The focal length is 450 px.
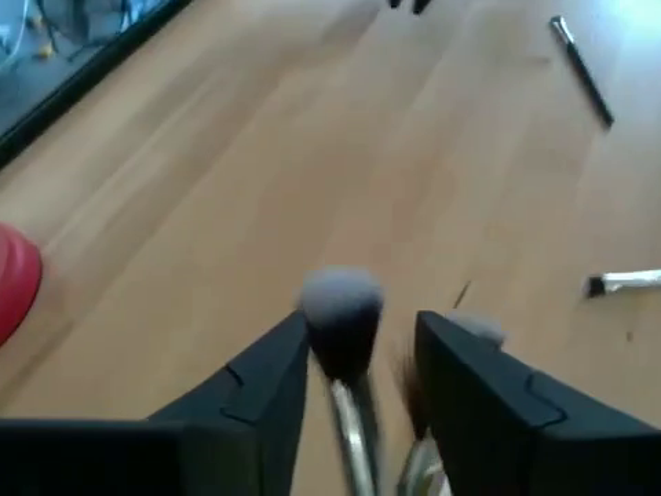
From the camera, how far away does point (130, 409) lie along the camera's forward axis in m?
0.272

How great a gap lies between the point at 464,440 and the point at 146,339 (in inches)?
11.06

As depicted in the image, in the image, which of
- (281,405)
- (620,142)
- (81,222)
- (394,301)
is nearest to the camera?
(281,405)

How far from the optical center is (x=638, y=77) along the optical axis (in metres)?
0.372

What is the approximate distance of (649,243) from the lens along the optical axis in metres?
0.283

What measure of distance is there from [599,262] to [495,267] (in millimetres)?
61

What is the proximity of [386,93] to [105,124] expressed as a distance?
0.990ft

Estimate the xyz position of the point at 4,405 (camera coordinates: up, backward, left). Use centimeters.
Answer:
(-10.7, -28.7, 22.1)

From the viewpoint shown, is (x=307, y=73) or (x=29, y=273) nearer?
(x=29, y=273)

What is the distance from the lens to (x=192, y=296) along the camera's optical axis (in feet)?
1.039

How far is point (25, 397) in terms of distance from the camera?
0.288m

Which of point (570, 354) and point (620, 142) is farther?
point (620, 142)

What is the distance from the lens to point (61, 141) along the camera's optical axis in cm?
46.8

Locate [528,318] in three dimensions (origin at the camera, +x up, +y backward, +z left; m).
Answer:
(-0.042, -0.268, -0.116)

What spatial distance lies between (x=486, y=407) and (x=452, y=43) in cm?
45.3

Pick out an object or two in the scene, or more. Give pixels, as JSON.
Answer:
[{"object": "fluffy-tipped brush", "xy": [344, 307]}]

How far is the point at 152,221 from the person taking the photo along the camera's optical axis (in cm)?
37.0

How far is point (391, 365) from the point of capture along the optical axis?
10.36 inches
